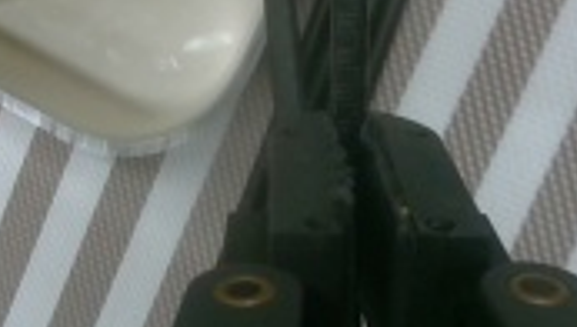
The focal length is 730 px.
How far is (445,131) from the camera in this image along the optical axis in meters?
0.16

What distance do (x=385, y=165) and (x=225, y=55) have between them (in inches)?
3.47

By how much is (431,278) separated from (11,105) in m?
0.13

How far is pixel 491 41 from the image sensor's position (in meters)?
0.15

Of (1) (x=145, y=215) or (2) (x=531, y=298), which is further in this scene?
(1) (x=145, y=215)

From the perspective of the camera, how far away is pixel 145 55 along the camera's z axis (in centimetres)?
17.2

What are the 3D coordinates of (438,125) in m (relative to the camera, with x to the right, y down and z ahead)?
(0.033, -0.009, 0.159)

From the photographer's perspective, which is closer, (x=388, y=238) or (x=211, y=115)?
(x=388, y=238)

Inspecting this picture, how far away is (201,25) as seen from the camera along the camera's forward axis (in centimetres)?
16.8

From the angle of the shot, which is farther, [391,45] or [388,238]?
[391,45]

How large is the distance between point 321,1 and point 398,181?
8.7 centimetres

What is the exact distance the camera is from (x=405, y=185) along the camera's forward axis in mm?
81

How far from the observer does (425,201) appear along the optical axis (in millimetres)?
78

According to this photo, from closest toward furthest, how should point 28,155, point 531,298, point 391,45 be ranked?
point 531,298
point 391,45
point 28,155

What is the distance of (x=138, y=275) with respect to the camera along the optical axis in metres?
0.18

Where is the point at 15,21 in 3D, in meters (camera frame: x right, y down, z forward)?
(-0.069, -0.036, 0.179)

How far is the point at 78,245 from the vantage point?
0.18m

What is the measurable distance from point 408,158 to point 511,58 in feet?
0.26

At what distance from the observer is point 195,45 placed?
16.9cm

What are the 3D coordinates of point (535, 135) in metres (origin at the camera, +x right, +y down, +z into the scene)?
(0.052, -0.006, 0.155)

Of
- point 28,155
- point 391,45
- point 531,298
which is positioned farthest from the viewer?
point 28,155

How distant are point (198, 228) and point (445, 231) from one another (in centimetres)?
10.5

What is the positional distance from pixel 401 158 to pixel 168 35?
9.8cm
